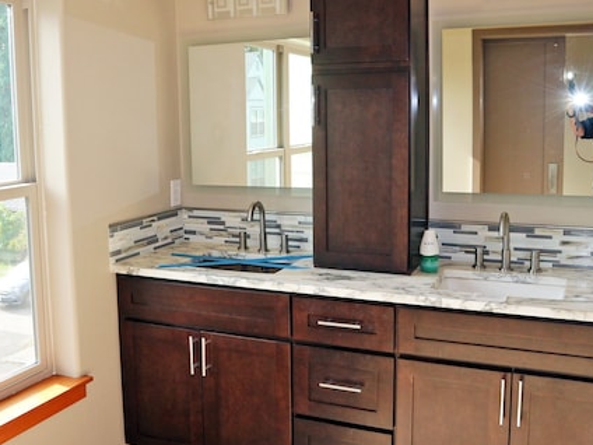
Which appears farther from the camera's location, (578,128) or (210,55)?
(210,55)

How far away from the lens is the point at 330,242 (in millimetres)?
2925

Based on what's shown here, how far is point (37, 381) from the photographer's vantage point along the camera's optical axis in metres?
2.81

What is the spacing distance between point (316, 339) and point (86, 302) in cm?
94

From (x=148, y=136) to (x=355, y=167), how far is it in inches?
39.3

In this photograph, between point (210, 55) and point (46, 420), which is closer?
point (46, 420)

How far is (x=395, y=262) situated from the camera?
2.83 metres

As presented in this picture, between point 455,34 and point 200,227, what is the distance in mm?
1473

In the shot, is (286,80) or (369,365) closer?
(369,365)

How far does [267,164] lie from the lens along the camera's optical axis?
10.9ft

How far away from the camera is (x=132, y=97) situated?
3.09 metres

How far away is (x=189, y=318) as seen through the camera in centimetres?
295

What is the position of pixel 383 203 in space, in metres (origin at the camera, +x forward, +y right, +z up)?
(2.81, 0.34, 0.07)

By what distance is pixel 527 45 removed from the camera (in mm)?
2827

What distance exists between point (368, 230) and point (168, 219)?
1.05 meters

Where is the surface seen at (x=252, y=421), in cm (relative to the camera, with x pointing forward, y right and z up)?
(291, -18, -79)

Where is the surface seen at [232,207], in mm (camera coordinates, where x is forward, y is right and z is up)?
(3443, -304, 71)

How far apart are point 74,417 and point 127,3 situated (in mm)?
1723

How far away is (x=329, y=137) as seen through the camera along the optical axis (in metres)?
2.85

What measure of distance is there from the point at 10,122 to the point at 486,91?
1.85 m

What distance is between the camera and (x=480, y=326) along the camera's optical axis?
2511 mm
